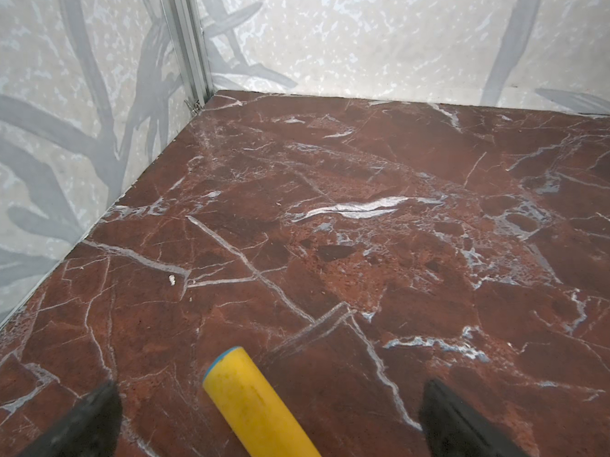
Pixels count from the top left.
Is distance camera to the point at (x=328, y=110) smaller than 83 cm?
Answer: Yes.
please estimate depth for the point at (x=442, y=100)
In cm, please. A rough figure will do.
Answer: 41 cm.
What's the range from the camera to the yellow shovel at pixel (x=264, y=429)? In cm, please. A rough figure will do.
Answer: 14 cm.
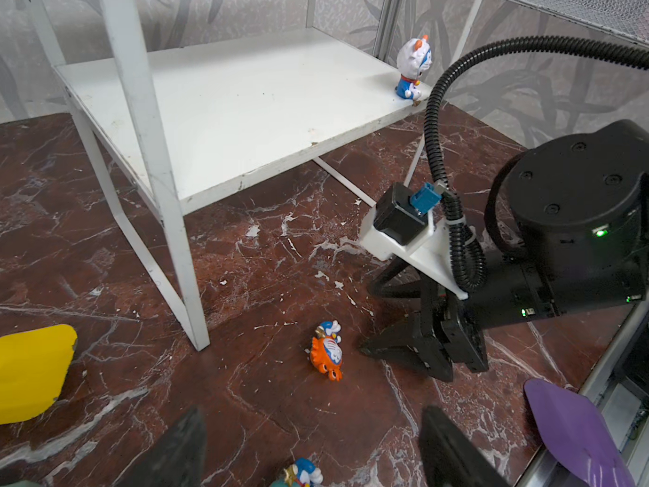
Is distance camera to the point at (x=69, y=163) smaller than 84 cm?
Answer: Yes.
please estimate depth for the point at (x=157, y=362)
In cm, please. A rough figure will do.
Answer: 28 cm.
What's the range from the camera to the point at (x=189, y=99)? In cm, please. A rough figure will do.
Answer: 25 cm.
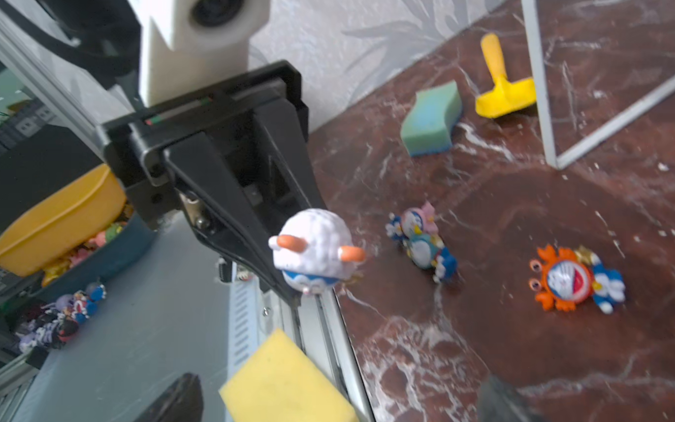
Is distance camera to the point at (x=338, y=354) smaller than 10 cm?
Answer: No.
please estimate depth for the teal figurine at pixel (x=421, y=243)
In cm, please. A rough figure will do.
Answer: 30 cm.
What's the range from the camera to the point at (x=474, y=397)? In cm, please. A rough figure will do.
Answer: 23 cm.
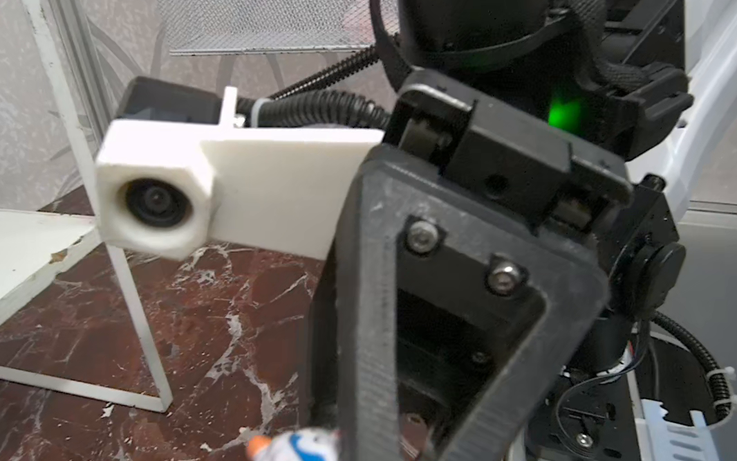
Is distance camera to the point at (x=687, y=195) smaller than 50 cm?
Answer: Yes.
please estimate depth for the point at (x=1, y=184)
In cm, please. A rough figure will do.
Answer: 67 cm.
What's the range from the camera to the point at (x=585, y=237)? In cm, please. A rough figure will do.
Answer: 13 cm.
